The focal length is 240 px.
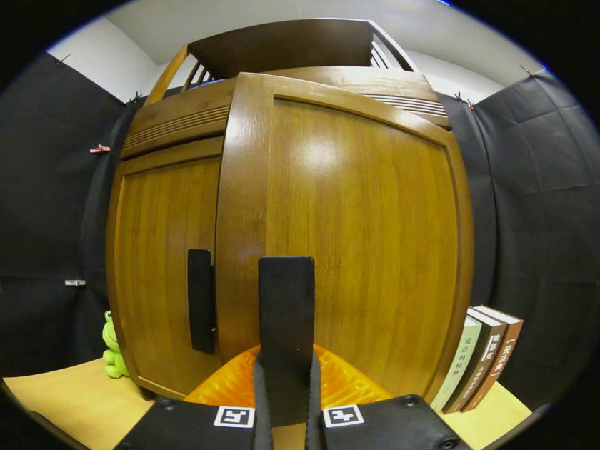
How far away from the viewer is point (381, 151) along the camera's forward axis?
184 mm

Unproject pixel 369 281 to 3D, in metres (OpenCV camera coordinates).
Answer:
(0.055, 0.049, 0.168)

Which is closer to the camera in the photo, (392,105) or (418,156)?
(418,156)

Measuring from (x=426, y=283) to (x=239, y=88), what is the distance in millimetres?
253

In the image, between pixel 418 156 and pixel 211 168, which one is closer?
pixel 418 156

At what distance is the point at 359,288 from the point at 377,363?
9.0cm

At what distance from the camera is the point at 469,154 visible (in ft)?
2.71

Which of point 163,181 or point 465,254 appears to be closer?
point 465,254

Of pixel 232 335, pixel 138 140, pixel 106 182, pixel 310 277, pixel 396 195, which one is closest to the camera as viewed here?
pixel 310 277

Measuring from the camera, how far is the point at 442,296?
0.20 meters

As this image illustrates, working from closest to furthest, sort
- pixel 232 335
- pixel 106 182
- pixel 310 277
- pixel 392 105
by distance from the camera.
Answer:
pixel 310 277
pixel 232 335
pixel 392 105
pixel 106 182

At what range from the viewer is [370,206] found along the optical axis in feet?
0.57

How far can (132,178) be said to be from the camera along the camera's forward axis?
308 mm

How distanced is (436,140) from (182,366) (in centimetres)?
49.7

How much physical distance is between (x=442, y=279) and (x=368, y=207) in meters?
0.12

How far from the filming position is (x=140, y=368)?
276 millimetres

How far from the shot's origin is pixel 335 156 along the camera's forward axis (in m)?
0.17

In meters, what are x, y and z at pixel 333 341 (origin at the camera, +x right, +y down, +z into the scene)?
(0.028, 0.101, 0.153)

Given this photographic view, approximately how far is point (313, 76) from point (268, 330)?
0.38 m

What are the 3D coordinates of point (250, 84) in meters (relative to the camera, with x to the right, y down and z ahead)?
(-0.038, -0.132, 0.152)

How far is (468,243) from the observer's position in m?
0.21

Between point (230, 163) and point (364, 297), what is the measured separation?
14.9cm

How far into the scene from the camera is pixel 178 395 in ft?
0.85
